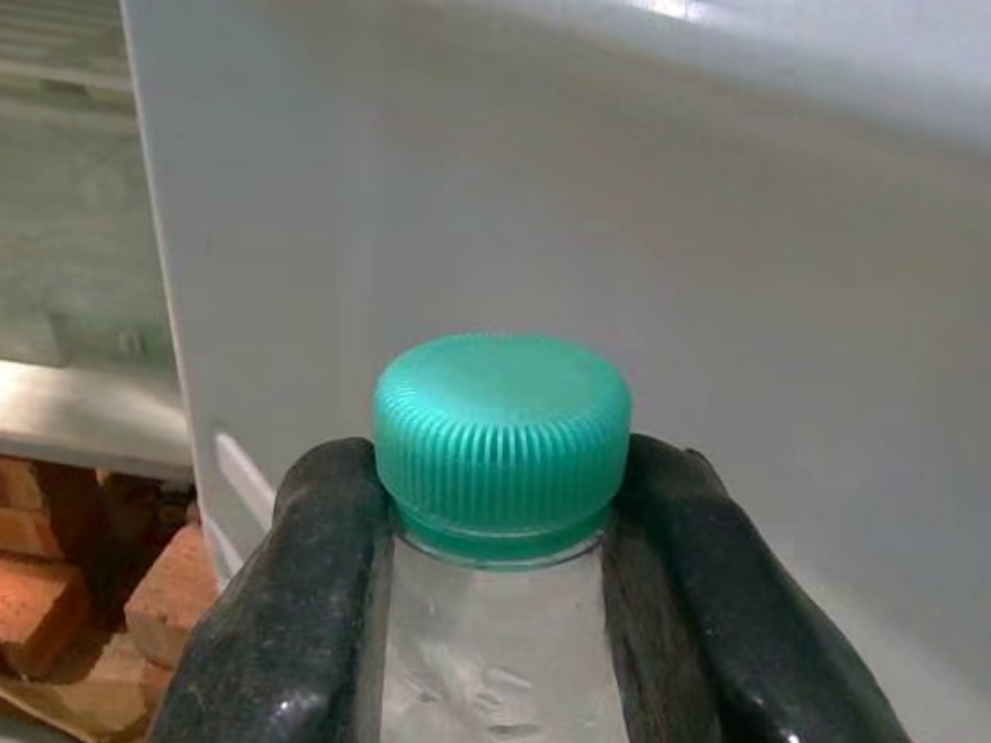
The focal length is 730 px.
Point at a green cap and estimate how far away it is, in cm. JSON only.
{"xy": [498, 443], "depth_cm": 7.3}
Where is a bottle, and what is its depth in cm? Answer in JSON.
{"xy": [490, 727], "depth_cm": 10.5}
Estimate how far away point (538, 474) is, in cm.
7.3
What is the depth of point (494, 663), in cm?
9.5
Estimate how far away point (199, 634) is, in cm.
6.4
